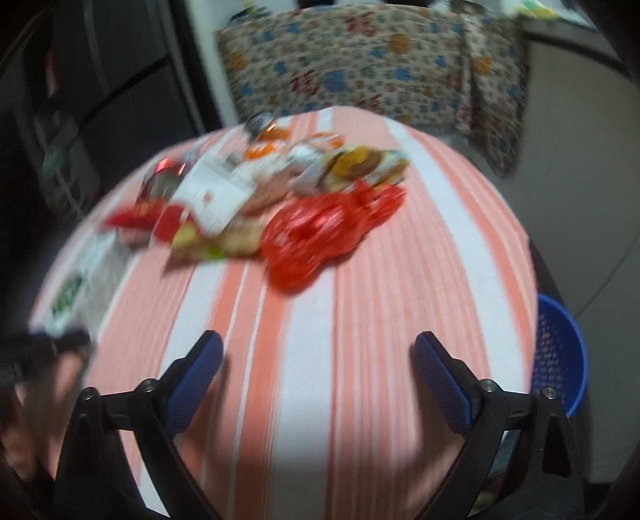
The red plastic bag at x=321, y=235 — depth (mm)? Return JSON.
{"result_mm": 140}
Is point x=137, y=294 less than 92 millimetres from the camera? Return JSON.
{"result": false}
Estimate the distance between the camera and point x=315, y=96. (in mm) Return JSON.
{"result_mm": 806}
Point x=178, y=356 closer than 300 millimetres to the lens? Return JSON.
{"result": true}
What is the depth value of point x=151, y=249 (mm)? Return JSON.
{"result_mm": 207}
How far is point x=137, y=294 to the red plastic bag at x=321, y=235 (mm)? Return JSON.
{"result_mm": 162}
What is the distance between the camera and point x=425, y=145 (mm)? Return JSON.
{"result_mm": 258}
How distant is point x=425, y=145 from point x=410, y=353 (mm)? Return JSON.
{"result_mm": 255}
